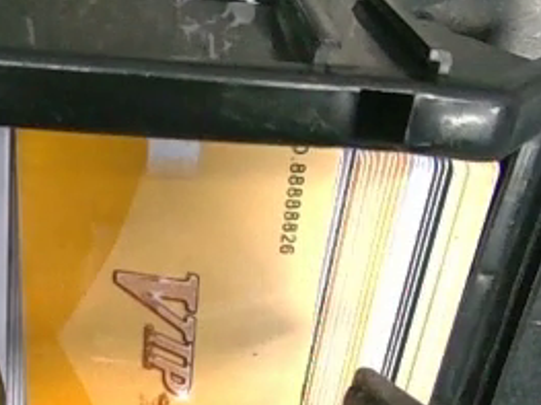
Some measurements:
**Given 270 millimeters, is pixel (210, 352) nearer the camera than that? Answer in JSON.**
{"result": true}

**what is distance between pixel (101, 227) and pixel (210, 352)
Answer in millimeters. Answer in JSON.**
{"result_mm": 34}

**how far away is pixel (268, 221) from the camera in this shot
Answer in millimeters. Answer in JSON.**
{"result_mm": 157}

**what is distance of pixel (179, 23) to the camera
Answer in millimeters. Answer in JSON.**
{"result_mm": 162}

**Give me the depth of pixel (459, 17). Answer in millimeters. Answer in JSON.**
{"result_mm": 193}

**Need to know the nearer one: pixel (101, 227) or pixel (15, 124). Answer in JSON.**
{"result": "pixel (15, 124)"}

